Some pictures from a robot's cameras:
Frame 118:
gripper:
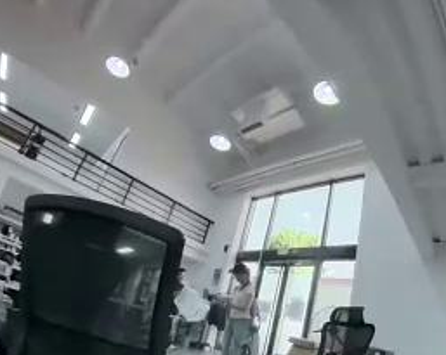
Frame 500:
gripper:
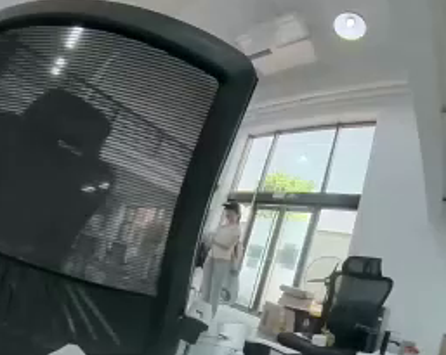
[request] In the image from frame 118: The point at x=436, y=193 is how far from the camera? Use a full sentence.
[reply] The point at x=436, y=193 is at a depth of 2.27 metres.
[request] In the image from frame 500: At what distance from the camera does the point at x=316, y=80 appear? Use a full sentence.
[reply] The camera is separated from the point at x=316, y=80 by 5.43 metres.
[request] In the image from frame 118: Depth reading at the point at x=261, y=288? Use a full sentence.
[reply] The distance from the camera to the point at x=261, y=288 is 5.45 metres.
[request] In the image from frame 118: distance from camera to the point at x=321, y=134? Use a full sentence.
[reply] The distance between the lens and the point at x=321, y=134 is 5.76 metres.
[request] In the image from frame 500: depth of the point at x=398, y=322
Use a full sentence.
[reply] The depth of the point at x=398, y=322 is 2.62 metres.
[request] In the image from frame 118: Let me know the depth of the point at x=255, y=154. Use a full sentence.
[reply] The point at x=255, y=154 has a depth from the camera of 6.96 metres.
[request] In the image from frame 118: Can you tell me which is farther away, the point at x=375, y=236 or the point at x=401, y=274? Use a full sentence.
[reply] Of the point at x=375, y=236 and the point at x=401, y=274, the one sitting further away is the point at x=375, y=236.
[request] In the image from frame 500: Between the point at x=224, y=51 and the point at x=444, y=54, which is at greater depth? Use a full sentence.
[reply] Comparing how far the point at x=224, y=51 and the point at x=444, y=54 are from the camera, the farther is the point at x=444, y=54.
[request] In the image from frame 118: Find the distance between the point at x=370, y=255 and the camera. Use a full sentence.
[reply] The depth of the point at x=370, y=255 is 3.73 metres.
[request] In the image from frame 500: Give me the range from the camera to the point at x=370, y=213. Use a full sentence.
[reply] The camera depth at the point at x=370, y=213 is 3.70 metres.
